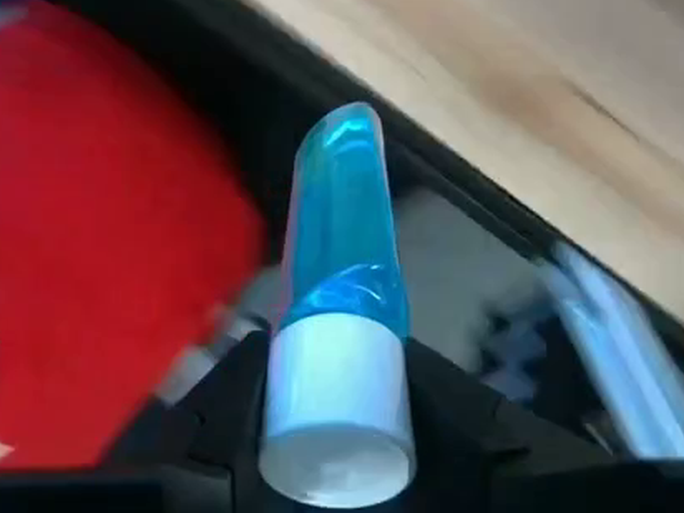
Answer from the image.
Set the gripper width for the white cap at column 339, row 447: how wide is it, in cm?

I'd put it at 2.0 centimeters.

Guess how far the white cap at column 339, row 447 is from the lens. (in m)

Approximately 0.072 meters.

